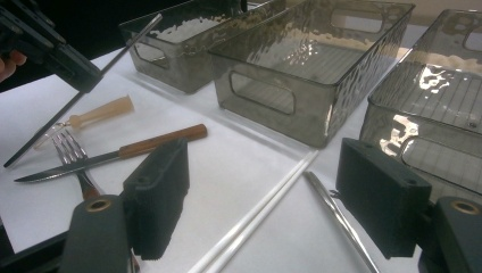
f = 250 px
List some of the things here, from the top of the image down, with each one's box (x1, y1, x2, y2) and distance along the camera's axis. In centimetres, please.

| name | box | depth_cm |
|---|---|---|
| clear gray plastic bin | [209, 0, 414, 148] | 37.6 |
| clear gray plastic bin | [119, 0, 285, 93] | 31.9 |
| clear gray plastic bin | [360, 10, 482, 201] | 28.3 |
| wooden handled knife | [15, 124, 207, 182] | 28.1 |
| metal fork | [52, 130, 100, 200] | 28.6 |
| white chopstick | [189, 150, 318, 273] | 18.5 |
| silver metal utensil | [305, 172, 380, 273] | 19.7 |

